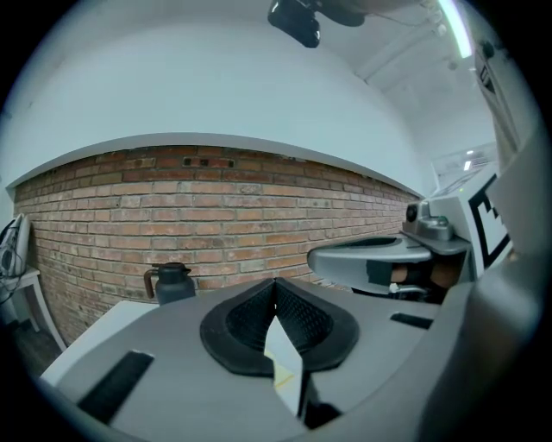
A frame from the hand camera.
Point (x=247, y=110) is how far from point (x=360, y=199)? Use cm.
90.2 cm

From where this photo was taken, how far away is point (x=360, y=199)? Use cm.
85.7 cm

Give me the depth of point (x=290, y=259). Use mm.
630 mm

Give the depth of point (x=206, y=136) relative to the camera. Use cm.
40.0 cm

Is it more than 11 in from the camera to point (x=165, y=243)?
Yes

